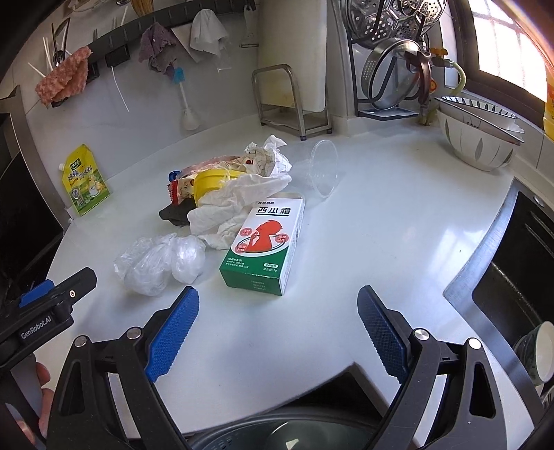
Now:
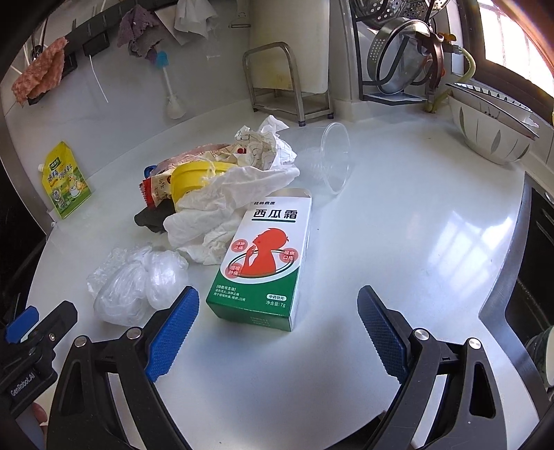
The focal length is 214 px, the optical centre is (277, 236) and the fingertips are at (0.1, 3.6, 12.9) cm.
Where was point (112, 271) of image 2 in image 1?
[137, 255]
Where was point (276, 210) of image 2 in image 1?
[274, 207]
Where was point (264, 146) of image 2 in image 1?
[267, 159]
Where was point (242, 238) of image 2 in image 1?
[248, 227]
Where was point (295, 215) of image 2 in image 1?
[288, 211]
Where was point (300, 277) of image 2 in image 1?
[290, 254]
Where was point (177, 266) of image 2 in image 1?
[198, 246]
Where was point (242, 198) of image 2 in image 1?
[249, 198]
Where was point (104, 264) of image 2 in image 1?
[130, 250]
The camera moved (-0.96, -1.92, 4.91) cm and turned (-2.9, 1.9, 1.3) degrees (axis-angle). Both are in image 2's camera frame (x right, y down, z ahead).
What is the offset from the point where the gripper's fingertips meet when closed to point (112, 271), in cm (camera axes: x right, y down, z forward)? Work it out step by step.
Match in image 1: (137, 255)
Lens distortion: too large to triangulate
Depth by eye ≈ 17.9 cm
Right of the camera ≈ -18.1 cm
Down from the camera ≈ 3.8 cm
From the fingertips = (right, down, depth) − fingertips = (-18.1, 3.8, 17.9) − (0.1, 3.6, 12.9) = (-18.2, 0.2, 5.0) cm
Would closing now pinch that exact spot? no
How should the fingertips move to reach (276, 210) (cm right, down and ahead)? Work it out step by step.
Match in image 1: (274, 207)
Lens distortion: small
Without the rotation = (274, 207) rotated by (2.9, -1.9, -1.3) degrees = (266, 196)
Shift in y = 196 − 210 = -14 px
Pixels from centre = 196 − 236 = -40 px
Depth = (focal length × move down − pixels from centre × move ahead) ÷ shift = (214 × (-1.92) − (-40) × 4.91) ÷ (-14) = (-410.88 − (-196.4)) ÷ (-14) = -214.48 ÷ (-14) = 15.3 cm
Right of the camera = (x − centre x) × depth ÷ focal length = (276 − 277) × 15.3 ÷ 214 = -0.1 cm
Down from the camera = (y − centre y) × depth ÷ focal length = (210 − 236) × 15.3 ÷ 214 = -1.9 cm
From the fingertips = (right, down, depth) − fingertips = (-0.1, -1.9, 15.3) − (0.1, 3.6, 12.9) = (-0.2, -5.5, 2.4) cm
Would closing now pinch that exact spot? no
